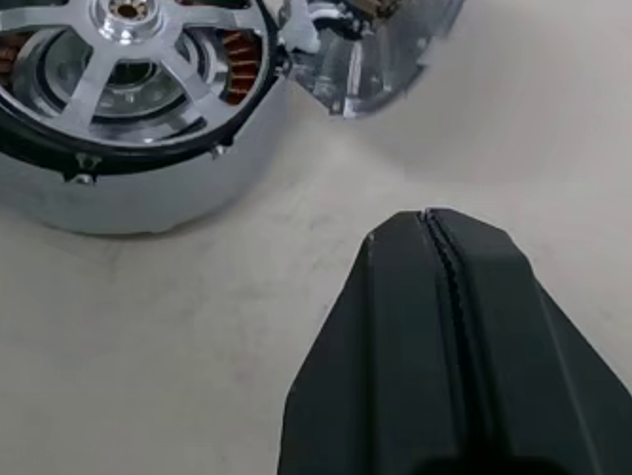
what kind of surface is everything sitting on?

it's a plain, pale surface with some faint smudges.

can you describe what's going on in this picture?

a dark gripper reaches in from the bottom right over a pale surface. at the top left there's a round metal part with spokes and coppery windings inside, and next to it is another shiny metal part that's partly cut off by the top edge.

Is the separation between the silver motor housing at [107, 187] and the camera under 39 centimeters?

yes

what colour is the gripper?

black, or very dark grey

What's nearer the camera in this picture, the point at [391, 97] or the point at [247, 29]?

the point at [391, 97]

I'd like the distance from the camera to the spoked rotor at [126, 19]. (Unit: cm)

18.8 centimeters

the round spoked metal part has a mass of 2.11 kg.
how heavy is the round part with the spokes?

the round spoked part has a mass of 2.11 kg.

